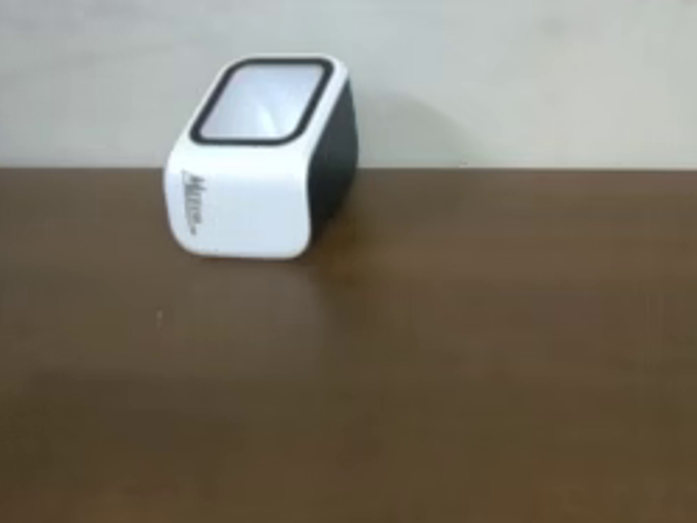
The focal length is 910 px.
[request] Along the viewing direction, how far away is the spot at pixel (690, 23)?
[reply] Roughly 0.559 m.
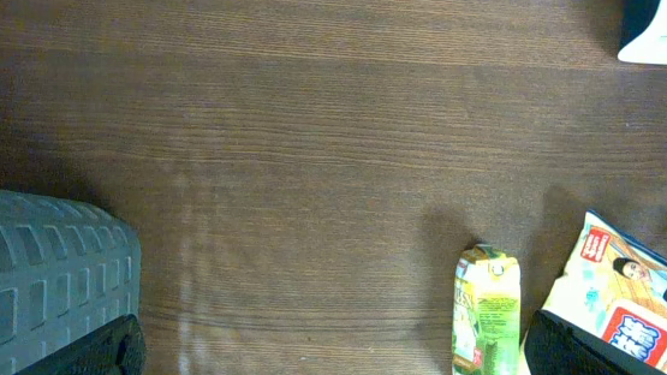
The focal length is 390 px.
[request] Along the viewing direction, how far away is the spot at pixel (327, 155)?
[reply] Roughly 0.389 m.
